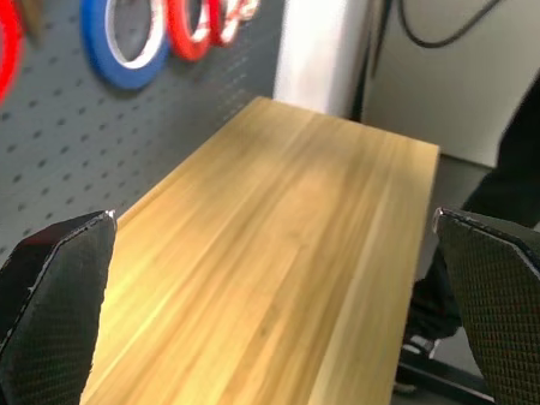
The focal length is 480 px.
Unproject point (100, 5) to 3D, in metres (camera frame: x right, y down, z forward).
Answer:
(-0.119, -0.138, 0.317)

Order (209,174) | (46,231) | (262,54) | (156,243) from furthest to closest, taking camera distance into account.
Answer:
1. (262,54)
2. (209,174)
3. (156,243)
4. (46,231)

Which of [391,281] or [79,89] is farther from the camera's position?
[391,281]

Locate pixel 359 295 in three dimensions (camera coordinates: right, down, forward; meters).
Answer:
(0.077, 0.081, 0.425)

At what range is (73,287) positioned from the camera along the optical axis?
77mm

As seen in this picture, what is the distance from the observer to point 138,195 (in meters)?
0.481

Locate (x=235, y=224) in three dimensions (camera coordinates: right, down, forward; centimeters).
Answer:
(-3.5, 2.2, 47.8)

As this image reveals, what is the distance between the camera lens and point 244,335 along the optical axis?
0.372 metres

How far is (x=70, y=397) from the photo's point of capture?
0.075 m

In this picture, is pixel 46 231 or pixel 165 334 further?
pixel 165 334

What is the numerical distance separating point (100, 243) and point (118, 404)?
260 mm

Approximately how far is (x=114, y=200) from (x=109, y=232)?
362 mm

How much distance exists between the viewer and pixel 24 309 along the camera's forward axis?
0.203 ft

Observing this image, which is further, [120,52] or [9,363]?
[120,52]

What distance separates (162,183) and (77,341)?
17.52 inches

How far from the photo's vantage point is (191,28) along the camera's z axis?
0.454 meters

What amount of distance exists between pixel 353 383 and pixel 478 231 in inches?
11.41

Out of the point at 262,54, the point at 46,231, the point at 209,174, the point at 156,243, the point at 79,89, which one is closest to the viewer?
the point at 46,231

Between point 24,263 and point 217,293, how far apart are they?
1.109 feet

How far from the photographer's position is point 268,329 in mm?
380

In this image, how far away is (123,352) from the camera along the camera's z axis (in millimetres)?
341

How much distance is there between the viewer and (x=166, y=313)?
37.6cm

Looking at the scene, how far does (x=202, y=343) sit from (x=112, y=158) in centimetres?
18.2
